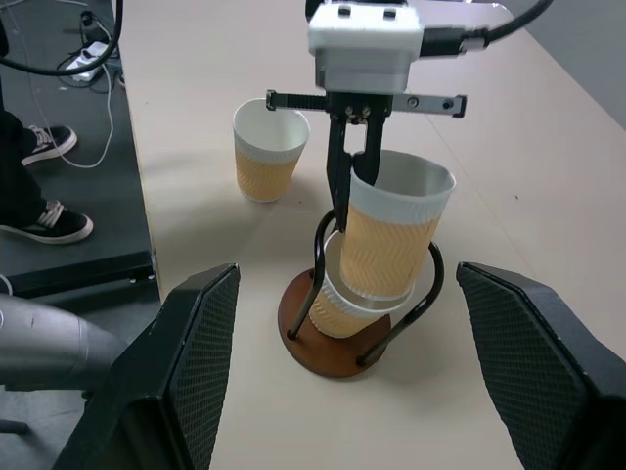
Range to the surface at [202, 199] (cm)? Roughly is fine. 39
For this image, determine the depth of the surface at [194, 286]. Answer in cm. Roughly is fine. 8
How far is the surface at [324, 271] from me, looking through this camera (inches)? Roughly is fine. 10
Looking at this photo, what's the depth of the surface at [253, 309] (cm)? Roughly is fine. 34
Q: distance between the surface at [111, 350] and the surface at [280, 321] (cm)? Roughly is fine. 30
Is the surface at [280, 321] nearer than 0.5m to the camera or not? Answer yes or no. yes
